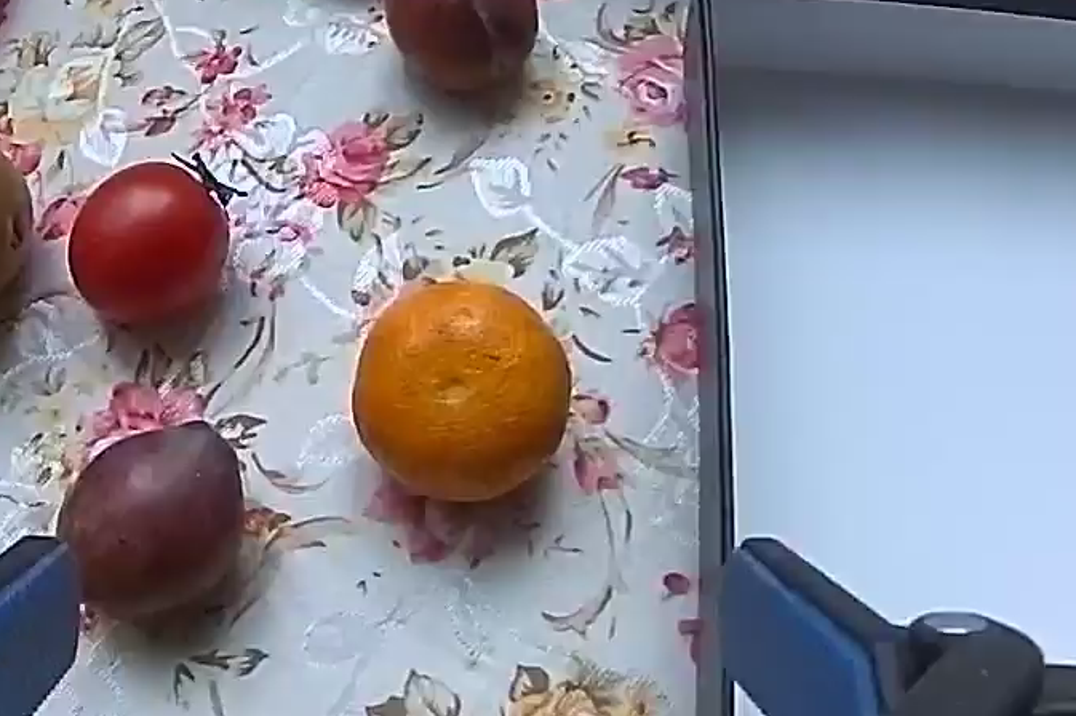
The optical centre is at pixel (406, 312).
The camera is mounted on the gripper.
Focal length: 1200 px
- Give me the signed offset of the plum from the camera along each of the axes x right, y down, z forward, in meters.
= 0.013, -0.061, 0.267
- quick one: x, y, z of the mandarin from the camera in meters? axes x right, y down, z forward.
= 0.011, 0.021, 0.221
